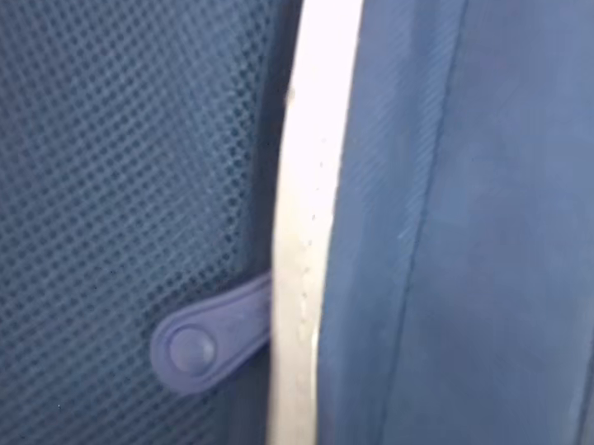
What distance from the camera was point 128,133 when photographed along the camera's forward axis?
8.5 centimetres

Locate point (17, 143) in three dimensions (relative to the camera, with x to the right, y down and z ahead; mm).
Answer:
(-42, -11, 85)

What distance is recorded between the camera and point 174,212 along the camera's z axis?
8.6 cm

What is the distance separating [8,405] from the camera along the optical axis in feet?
0.29

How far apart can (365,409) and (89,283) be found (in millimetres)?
46

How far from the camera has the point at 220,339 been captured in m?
0.09

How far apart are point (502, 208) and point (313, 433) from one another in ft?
0.14

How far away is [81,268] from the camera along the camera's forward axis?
86mm

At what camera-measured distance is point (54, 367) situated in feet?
0.28

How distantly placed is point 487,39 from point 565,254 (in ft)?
0.10

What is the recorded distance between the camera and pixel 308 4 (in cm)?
7.8

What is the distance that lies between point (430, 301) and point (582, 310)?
0.02 metres

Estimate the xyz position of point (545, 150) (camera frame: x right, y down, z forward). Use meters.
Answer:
(0.036, -0.010, 0.079)

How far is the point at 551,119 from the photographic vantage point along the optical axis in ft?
0.26

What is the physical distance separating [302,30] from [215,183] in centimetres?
2.5

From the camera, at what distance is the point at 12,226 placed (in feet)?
0.28

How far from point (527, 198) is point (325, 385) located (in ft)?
0.13

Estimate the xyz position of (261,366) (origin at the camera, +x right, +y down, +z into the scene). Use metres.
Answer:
(-0.005, 0.021, 0.087)
